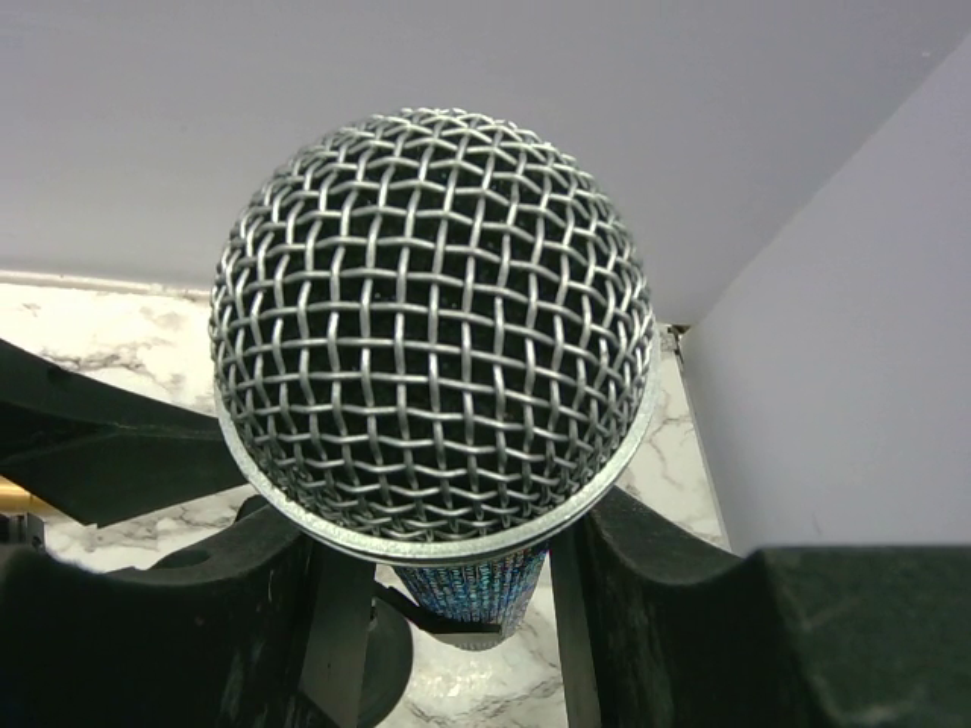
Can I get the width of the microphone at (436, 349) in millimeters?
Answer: Approximately 60 millimetres.
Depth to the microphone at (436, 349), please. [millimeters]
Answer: Approximately 67 millimetres.
